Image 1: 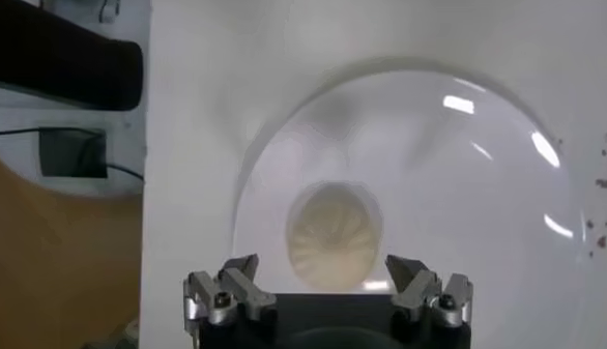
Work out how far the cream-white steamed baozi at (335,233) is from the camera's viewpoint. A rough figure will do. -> 31 centimeters.
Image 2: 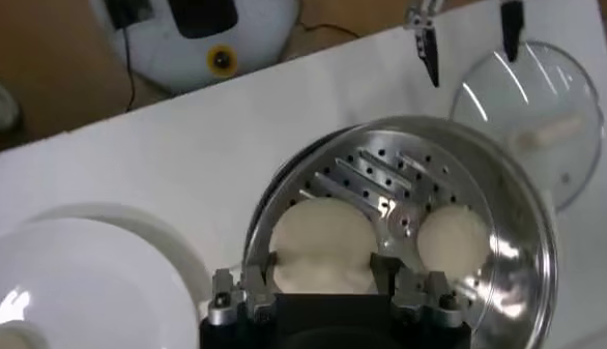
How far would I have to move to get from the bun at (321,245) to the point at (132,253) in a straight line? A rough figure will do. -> 32 centimeters.
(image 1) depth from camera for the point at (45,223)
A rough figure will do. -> 109 centimeters.
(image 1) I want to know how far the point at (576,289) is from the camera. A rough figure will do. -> 31 centimeters.
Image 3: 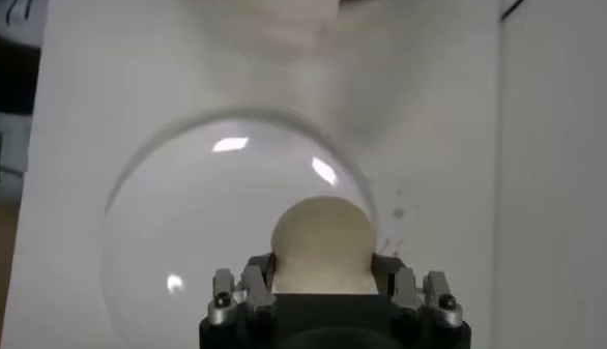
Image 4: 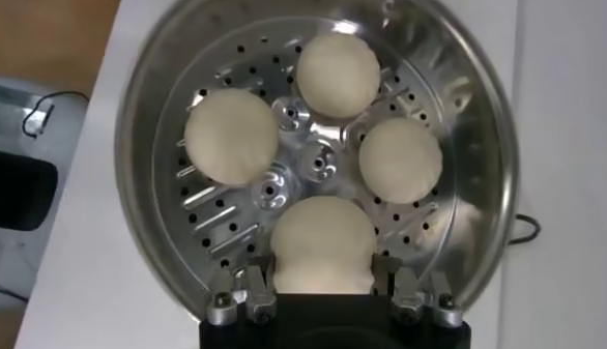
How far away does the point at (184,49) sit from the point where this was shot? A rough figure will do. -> 28 centimeters.
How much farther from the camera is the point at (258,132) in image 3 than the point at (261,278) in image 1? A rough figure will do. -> 10 centimeters.
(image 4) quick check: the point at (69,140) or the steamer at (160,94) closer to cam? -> The steamer at (160,94).
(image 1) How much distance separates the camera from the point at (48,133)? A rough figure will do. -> 86 centimeters.
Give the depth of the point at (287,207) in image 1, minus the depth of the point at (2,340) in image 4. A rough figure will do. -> -67 centimeters.
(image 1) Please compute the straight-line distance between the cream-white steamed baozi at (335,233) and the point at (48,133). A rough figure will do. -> 88 centimeters.
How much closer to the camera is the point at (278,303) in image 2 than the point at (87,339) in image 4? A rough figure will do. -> 23 centimeters.
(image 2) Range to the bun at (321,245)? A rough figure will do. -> 23 centimeters.
